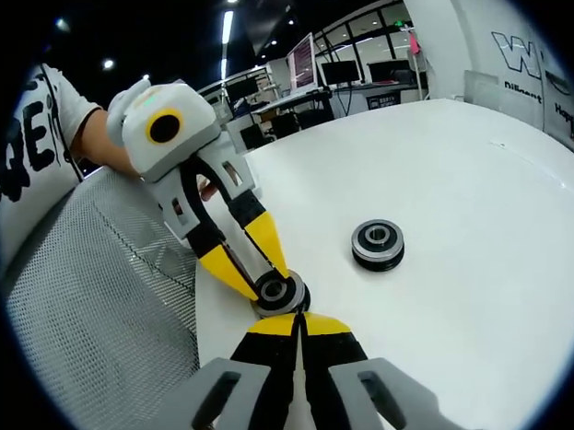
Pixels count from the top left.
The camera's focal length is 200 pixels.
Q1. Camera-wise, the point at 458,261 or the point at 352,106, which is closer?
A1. The point at 458,261

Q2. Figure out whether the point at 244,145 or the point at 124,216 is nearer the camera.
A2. The point at 124,216

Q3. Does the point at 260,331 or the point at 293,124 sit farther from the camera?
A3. The point at 293,124

